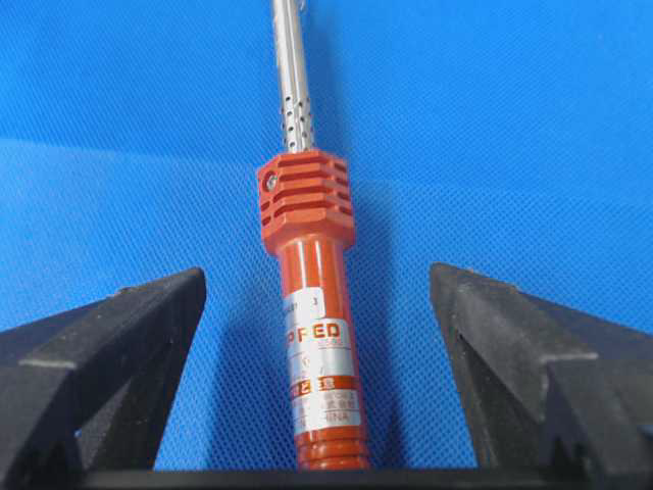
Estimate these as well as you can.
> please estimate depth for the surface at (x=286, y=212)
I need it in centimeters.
13.9 centimeters
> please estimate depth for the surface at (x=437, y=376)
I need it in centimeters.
15.2 centimeters
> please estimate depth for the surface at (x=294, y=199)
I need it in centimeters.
14.0 centimeters
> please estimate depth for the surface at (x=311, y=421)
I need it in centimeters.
13.3 centimeters
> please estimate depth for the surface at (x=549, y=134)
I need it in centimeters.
17.9 centimeters
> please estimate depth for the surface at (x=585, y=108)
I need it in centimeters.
18.1 centimeters
